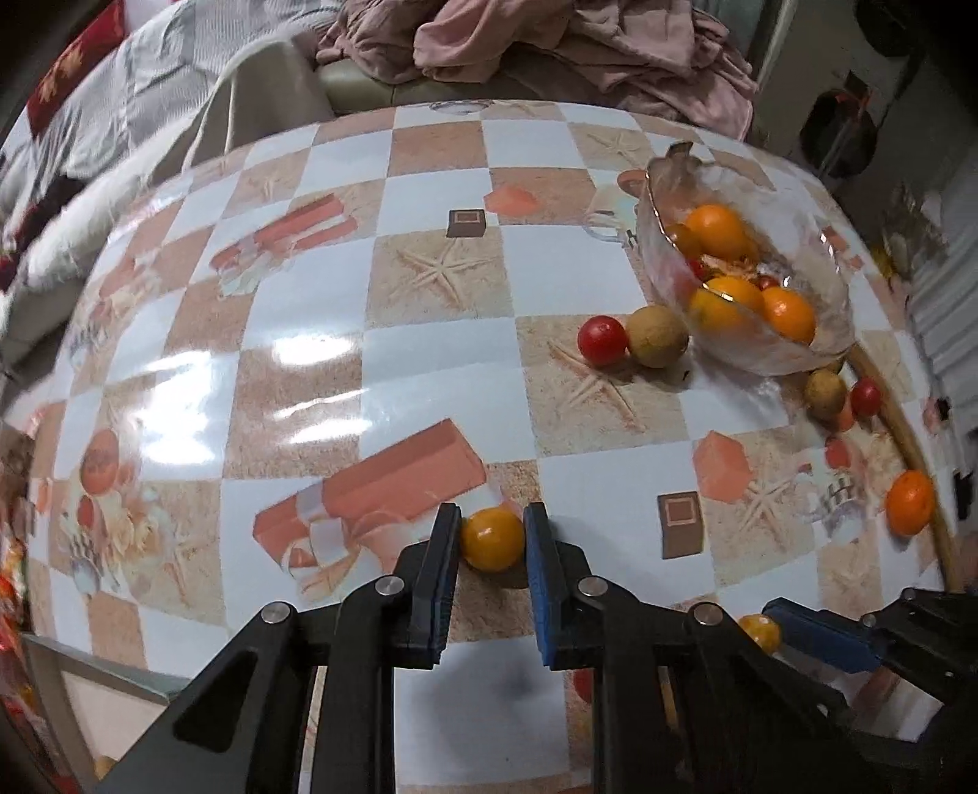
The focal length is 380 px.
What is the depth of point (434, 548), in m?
0.095
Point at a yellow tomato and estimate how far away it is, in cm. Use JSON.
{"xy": [494, 539], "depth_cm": 11.3}
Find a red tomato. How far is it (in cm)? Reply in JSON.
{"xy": [602, 340], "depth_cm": 14.0}
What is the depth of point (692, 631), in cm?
6.1
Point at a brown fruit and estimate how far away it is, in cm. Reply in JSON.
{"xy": [657, 335], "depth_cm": 13.5}
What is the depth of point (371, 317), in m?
0.160
